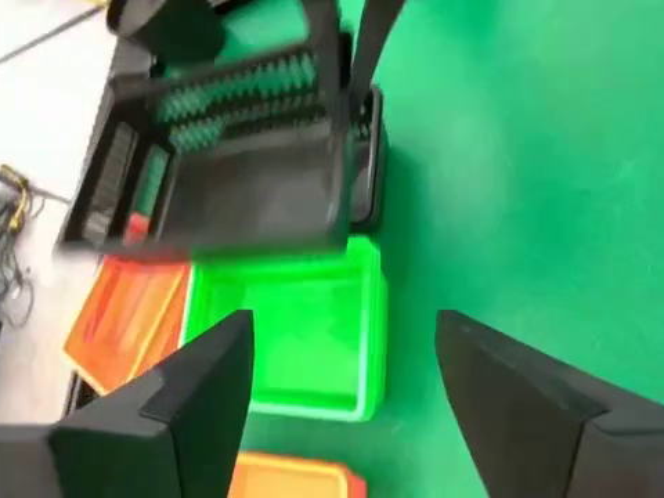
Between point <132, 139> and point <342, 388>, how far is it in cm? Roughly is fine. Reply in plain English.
The actual distance between point <342, 388> and point <132, 139> is close to 26 cm.
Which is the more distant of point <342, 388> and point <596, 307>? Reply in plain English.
Comparing how far point <342, 388> and point <596, 307> are from the camera, the farther is point <342, 388>.
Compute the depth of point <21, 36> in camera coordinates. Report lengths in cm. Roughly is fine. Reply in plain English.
From where the picture was taken, point <21, 36> is about 286 cm away.
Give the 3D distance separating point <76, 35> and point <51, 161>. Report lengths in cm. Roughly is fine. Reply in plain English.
distance from point <76, 35> to point <51, 161> is roughly 87 cm
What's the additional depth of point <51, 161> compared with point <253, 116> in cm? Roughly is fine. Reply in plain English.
Seen from the camera, point <51, 161> lies further off than point <253, 116> by about 185 cm.
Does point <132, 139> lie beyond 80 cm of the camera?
no
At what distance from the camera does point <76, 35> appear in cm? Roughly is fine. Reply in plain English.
The depth of point <76, 35> is 253 cm.
